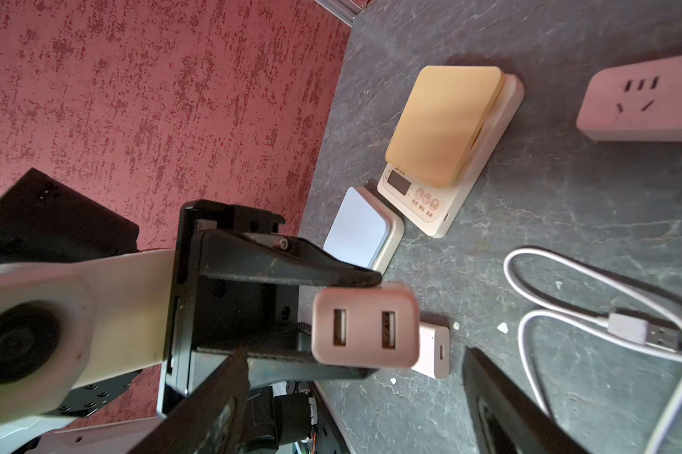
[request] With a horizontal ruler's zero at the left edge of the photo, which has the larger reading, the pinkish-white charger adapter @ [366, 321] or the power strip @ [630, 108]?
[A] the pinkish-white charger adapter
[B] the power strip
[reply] B
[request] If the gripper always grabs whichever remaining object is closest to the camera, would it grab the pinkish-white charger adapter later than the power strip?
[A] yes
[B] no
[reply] B
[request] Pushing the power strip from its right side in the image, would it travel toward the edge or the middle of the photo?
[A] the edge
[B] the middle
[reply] B
